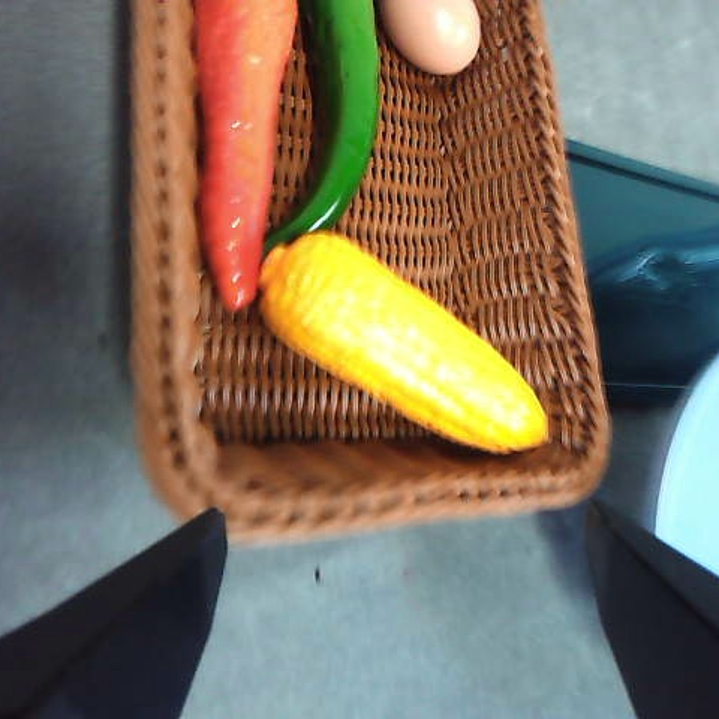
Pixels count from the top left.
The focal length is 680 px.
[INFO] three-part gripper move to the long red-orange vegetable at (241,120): Left: 6.6 centimeters, up: 6.5 centimeters, forward: 17.7 centimeters.
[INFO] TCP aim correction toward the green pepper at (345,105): Left: 2.8 centimeters, up: 7.1 centimeters.
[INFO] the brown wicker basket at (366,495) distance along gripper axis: 9.6 centimeters.
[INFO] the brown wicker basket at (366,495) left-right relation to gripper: Left.
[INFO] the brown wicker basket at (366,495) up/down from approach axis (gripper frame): Down: 5.3 centimeters.
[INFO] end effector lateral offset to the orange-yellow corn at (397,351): Left: 0.5 centimeters.
